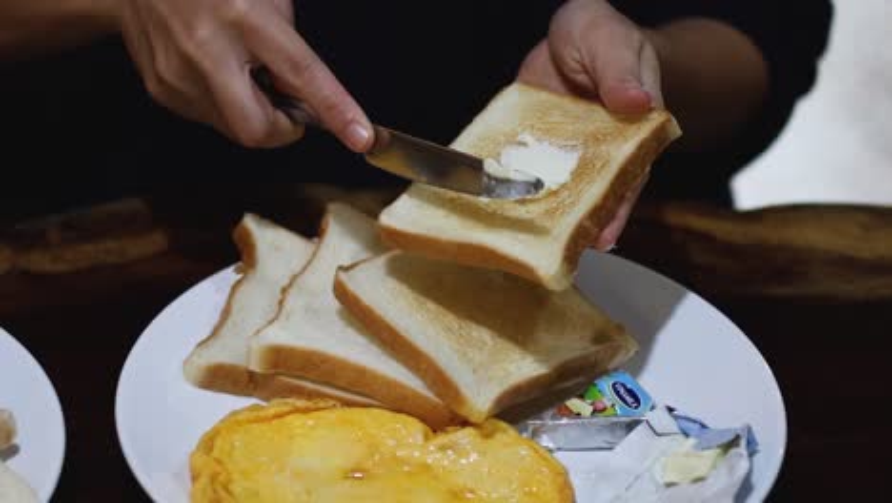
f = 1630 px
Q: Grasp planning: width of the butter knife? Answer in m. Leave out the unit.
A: 0.017
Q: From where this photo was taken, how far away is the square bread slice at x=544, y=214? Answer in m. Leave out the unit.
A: 0.668
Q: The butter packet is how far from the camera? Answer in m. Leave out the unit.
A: 0.674
